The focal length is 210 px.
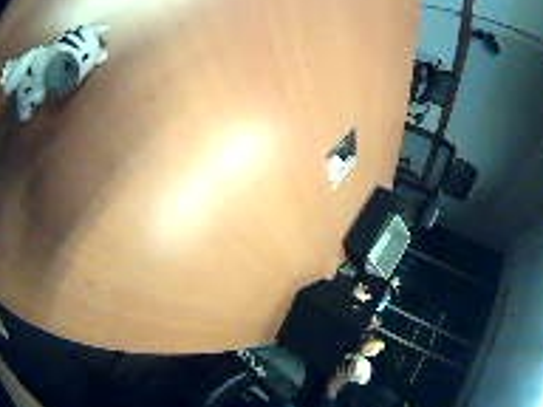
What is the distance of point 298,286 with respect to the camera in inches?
31.06

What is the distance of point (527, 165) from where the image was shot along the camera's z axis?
3.806 feet

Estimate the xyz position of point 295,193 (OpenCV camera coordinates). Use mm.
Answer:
(58, -24, 518)

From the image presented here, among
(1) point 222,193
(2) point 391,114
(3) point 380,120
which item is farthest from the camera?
(2) point 391,114

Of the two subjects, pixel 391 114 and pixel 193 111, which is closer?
pixel 193 111

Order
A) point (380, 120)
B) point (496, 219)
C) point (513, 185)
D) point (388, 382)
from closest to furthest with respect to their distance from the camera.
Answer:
point (380, 120)
point (513, 185)
point (496, 219)
point (388, 382)

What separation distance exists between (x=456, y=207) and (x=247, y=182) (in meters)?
3.486

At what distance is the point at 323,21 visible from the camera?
0.315 metres

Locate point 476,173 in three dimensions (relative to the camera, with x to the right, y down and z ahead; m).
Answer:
(1.185, -0.173, 0.834)

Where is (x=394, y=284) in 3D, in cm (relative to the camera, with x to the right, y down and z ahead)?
(79.8, 56.9, 120.1)

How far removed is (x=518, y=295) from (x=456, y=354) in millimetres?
2234

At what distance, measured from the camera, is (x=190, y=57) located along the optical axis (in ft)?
0.740

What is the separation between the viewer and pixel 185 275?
1.211 feet

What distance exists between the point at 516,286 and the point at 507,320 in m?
0.524

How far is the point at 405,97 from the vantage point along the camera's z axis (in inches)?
32.30

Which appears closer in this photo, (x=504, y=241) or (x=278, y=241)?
(x=278, y=241)

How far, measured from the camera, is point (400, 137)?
39.47 inches

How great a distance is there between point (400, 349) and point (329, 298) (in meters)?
4.258

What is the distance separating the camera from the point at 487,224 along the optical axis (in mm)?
2070

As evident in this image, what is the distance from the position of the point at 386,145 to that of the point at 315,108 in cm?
62.6

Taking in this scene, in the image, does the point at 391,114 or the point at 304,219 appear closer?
the point at 304,219

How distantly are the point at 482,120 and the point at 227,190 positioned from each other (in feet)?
8.896

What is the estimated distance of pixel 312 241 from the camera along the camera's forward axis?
71.1cm
